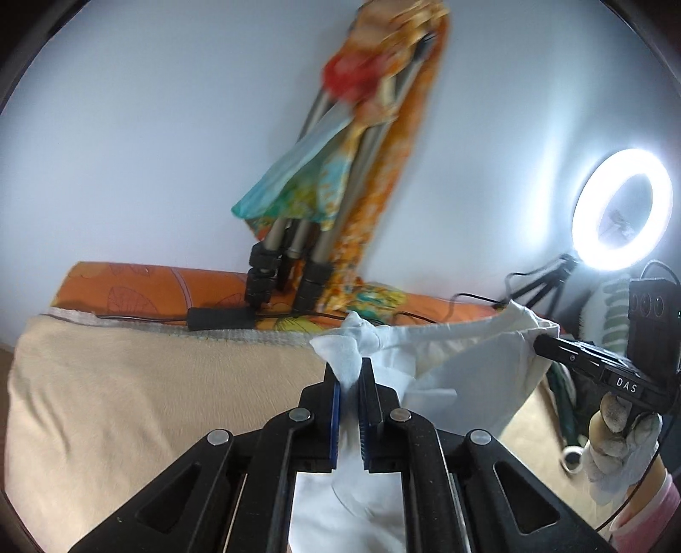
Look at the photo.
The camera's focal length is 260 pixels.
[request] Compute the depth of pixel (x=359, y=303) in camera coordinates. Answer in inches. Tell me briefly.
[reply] The camera sees pixel (x=359, y=303) at a depth of 12.7 in.
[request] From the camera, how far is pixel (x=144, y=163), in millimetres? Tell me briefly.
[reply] Pixel (x=144, y=163) appears at a camera distance of 169 mm.
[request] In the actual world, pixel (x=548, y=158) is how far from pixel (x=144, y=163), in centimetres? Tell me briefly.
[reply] Pixel (x=144, y=163) lies at a distance from pixel (x=548, y=158) of about 47.6 cm.
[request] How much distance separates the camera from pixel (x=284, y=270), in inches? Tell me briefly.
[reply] In camera coordinates, pixel (x=284, y=270) has a depth of 10.5 in.
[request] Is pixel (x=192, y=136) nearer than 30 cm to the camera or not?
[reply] yes
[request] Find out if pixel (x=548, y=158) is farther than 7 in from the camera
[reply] yes
